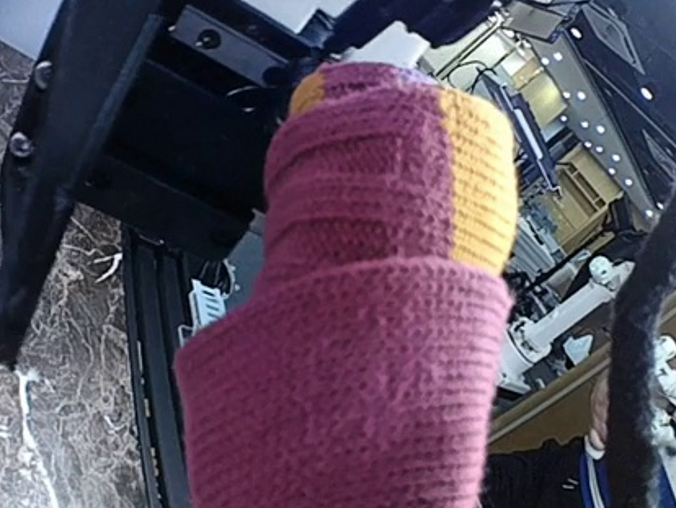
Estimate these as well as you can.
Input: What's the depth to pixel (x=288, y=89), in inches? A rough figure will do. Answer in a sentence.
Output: Pixel (x=288, y=89) lies at roughly 6 inches from the camera.
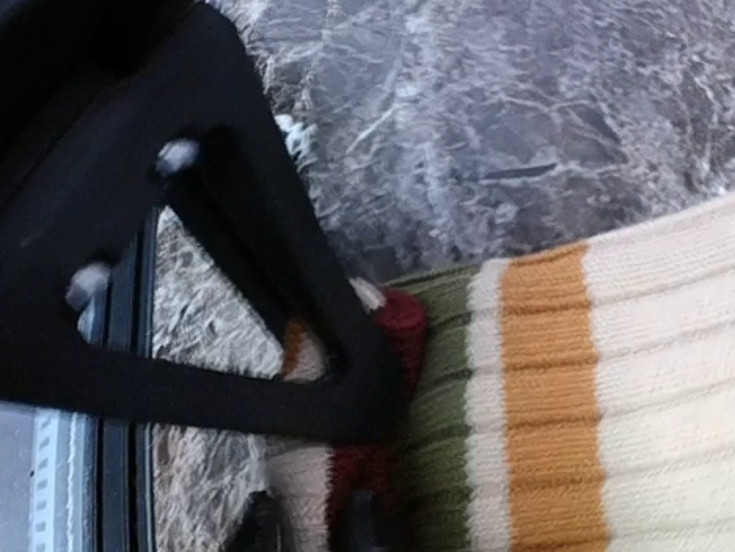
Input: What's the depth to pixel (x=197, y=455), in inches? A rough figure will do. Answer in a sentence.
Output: Pixel (x=197, y=455) lies at roughly 6 inches from the camera.
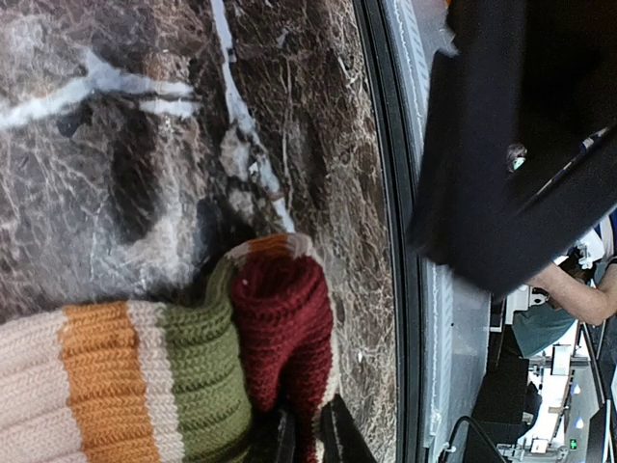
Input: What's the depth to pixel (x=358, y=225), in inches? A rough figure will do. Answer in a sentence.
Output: Pixel (x=358, y=225) lies at roughly 6 inches from the camera.
